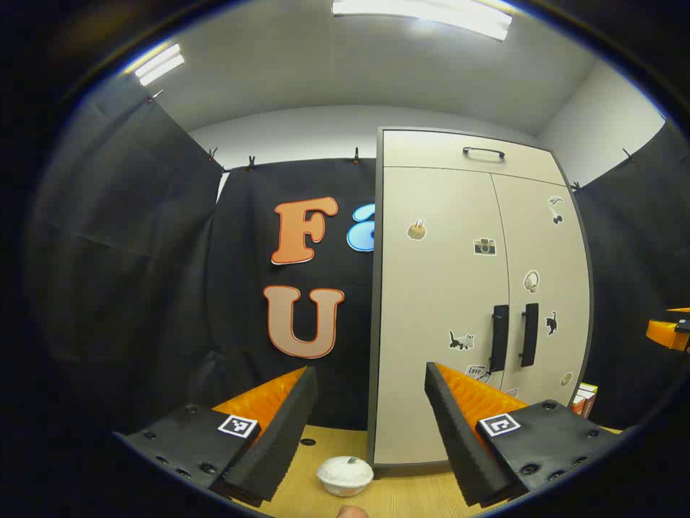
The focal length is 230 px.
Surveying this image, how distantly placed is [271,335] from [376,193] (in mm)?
753

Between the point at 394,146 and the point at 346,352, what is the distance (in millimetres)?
802

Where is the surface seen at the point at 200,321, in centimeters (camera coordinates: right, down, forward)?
(-60.3, 28.6, 77.8)

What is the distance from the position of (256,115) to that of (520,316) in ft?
9.247

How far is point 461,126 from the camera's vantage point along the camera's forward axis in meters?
1.710

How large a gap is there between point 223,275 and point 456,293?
900mm

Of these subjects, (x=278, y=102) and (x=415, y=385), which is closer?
(x=415, y=385)

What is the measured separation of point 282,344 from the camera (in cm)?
86.0

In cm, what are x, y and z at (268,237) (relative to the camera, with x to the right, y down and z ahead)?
(-33.9, -10.9, 97.2)

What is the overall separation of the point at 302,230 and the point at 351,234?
0.692 ft

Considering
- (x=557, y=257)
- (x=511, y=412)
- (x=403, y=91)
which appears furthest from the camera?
(x=403, y=91)

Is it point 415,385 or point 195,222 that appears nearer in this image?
point 415,385

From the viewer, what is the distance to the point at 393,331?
0.398 m

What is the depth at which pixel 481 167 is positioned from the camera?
0.448 m

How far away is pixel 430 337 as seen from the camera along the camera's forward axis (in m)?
0.382

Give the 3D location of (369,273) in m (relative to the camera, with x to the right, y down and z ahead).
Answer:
(0.094, 0.061, 0.869)

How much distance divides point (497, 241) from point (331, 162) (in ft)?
3.015

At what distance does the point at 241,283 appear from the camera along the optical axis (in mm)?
918

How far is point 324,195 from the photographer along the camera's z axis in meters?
1.001

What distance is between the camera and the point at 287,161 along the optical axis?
1.098 m

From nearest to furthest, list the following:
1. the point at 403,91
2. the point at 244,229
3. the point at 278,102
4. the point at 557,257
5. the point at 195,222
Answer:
the point at 557,257, the point at 195,222, the point at 244,229, the point at 403,91, the point at 278,102

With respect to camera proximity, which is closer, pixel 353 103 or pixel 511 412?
pixel 511 412

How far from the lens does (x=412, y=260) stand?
1.394 feet
